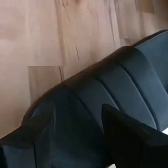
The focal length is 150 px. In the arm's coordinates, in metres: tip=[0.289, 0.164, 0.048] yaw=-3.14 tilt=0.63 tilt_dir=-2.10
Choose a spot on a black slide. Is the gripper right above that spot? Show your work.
Black slide: at (119, 88)
Spot straight below the gripper: (73, 109)
Offset right in the image: about 0.038 m
Offset up in the image: about 0.018 m
Image right, in the arm's axes = (cos(yaw), sin(yaw)) = (cos(-3.14), sin(-3.14)) = (-1.000, -0.002)
Image up, in the arm's axes = (-sin(yaw), cos(yaw)) = (0.002, -1.000)
Move = offset right * image right + offset up * image up = 0.038 * (-1.000, -0.002) + 0.018 * (0.002, -1.000) = (-0.038, -0.018) m
New position = tip + move = (0.289, 0.164) + (-0.038, -0.018) = (0.251, 0.146) m
Distance to move = sqrt((-0.038)^2 + (-0.018)^2) = 0.042 m
Lined up (within 0.02 m)? 0.042 >= 0.02, so no
